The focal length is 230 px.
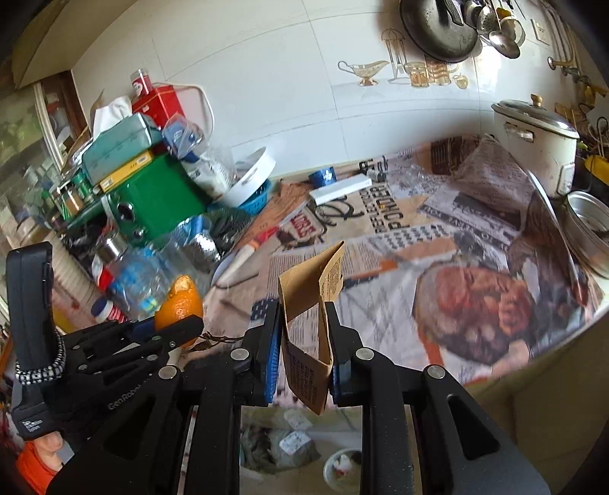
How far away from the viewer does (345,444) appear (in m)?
0.64

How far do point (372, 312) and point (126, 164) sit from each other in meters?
0.58

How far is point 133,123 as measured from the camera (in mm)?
364

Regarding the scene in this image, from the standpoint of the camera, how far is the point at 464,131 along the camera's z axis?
46.0cm

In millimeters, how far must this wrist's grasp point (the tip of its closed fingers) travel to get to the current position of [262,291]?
249

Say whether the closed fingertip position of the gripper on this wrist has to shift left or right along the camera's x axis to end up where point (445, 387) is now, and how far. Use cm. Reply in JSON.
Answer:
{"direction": "right", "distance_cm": 4.6}

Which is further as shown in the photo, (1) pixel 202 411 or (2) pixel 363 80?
(2) pixel 363 80

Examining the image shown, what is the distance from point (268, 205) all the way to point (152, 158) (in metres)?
0.31

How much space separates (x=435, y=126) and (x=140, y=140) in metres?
0.72

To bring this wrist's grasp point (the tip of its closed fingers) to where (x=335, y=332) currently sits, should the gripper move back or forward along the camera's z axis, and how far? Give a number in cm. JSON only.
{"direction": "back", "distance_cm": 3.9}

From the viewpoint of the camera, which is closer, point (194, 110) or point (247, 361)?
point (247, 361)

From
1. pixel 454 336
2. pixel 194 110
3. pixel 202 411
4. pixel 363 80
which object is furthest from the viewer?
pixel 194 110

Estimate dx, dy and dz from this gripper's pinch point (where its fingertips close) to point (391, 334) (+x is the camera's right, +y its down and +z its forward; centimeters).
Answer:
(11.1, 6.3, 12.3)

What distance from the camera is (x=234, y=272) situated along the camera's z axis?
40.3 cm

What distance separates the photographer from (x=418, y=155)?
0.52m

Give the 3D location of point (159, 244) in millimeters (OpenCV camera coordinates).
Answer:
(-246, -12, 363)

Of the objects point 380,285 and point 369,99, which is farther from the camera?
point 369,99

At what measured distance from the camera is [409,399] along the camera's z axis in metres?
0.06

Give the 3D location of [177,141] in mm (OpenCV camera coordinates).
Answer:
(-249, -227, 398)

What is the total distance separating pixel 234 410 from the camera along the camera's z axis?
0.172ft

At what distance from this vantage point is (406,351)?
0.23 meters

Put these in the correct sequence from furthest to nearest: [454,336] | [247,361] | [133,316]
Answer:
1. [133,316]
2. [454,336]
3. [247,361]

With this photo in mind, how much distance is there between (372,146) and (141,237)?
1.916ft

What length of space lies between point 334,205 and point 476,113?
1.662 ft

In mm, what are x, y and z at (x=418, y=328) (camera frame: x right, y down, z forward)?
(145, 94, 245)

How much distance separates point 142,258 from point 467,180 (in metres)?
0.68

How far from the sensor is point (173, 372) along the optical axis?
63mm
